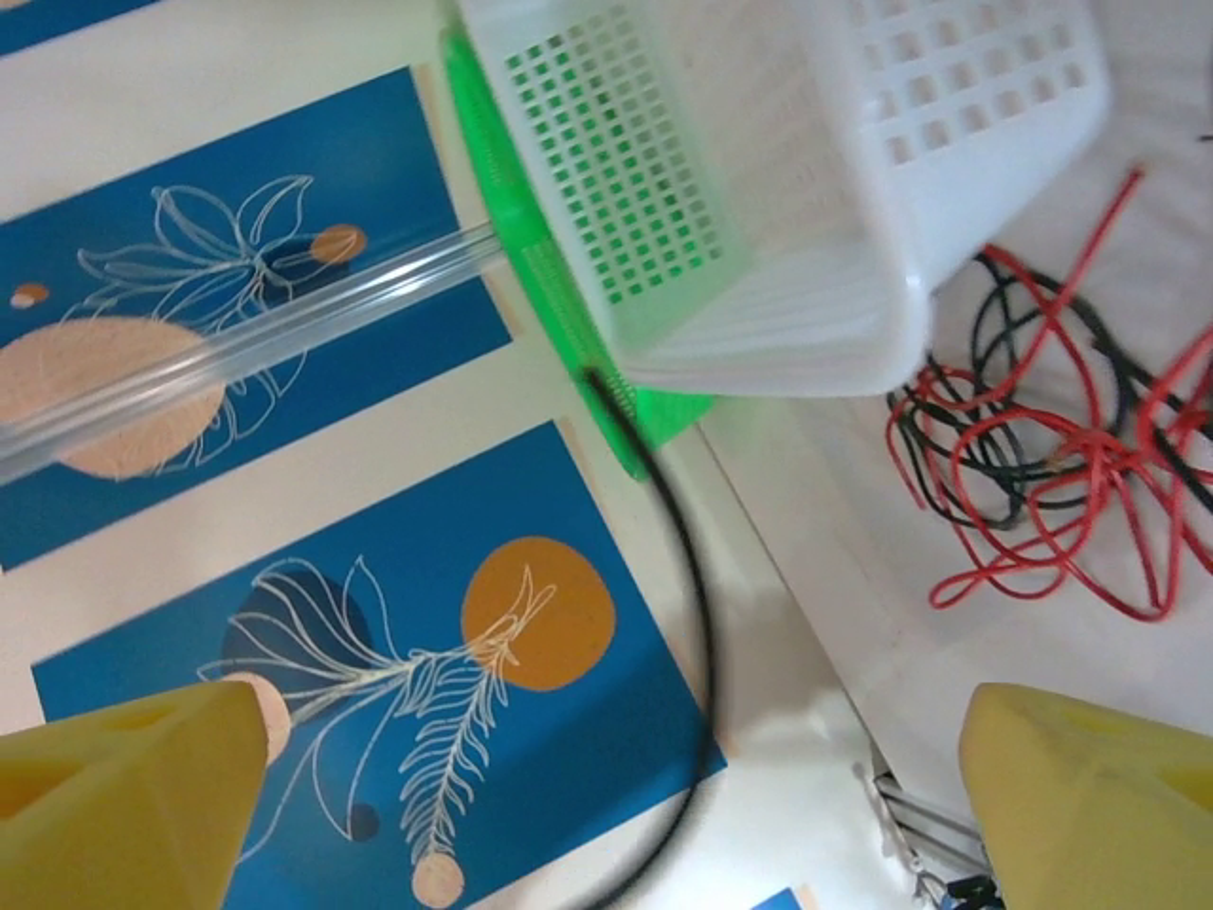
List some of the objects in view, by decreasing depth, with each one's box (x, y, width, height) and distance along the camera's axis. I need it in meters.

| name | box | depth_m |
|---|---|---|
| clear plastic tube | [0, 226, 502, 259] | 0.852 |
| green plastic basket | [444, 28, 269, 450] | 0.783 |
| white plastic basket | [461, 0, 650, 394] | 0.436 |
| black wire | [887, 254, 326, 277] | 0.310 |
| red wire | [885, 169, 328, 453] | 0.248 |

